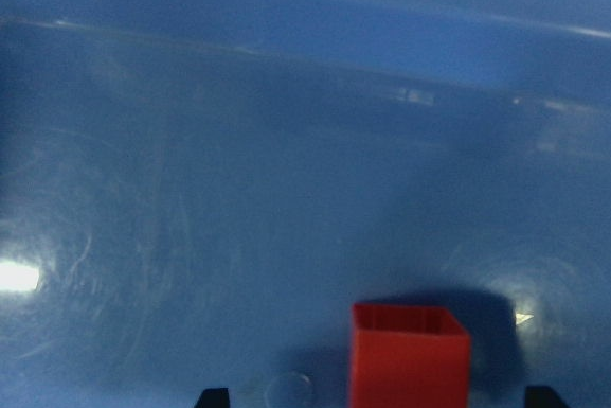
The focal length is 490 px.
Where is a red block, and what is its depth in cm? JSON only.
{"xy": [410, 359], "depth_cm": 12.8}
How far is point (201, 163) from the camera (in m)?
0.158
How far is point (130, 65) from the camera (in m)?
0.155
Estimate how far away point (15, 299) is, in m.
0.158
